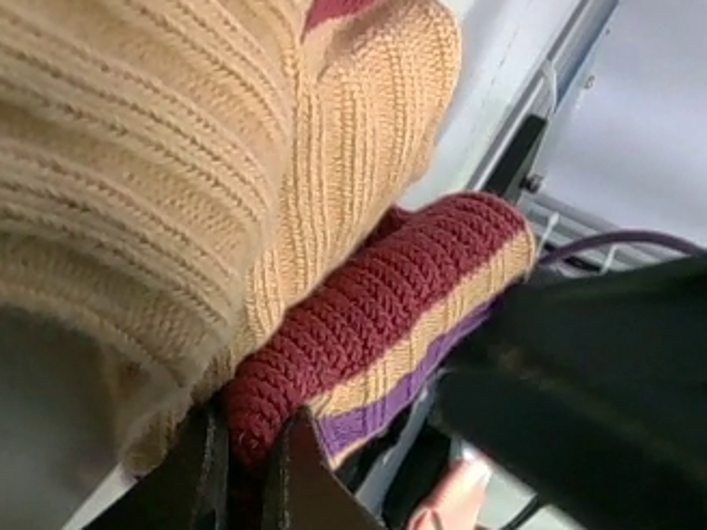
Which is further into the scene, point 550,365 or point 345,132?
a. point 345,132
b. point 550,365
=> b
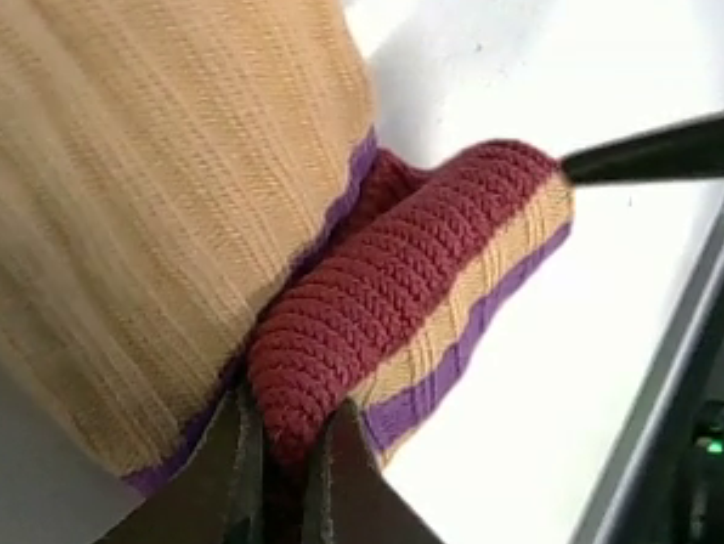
Which is further into the scene, point 557,197 or point 64,268?
a. point 64,268
b. point 557,197
=> b
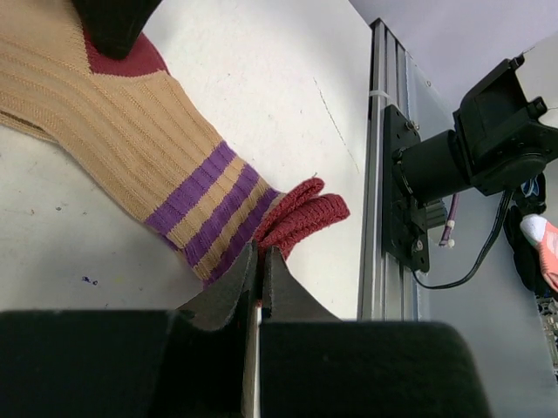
Which is further into the scene, point 296,145 or point 436,59?
a. point 436,59
b. point 296,145
=> a
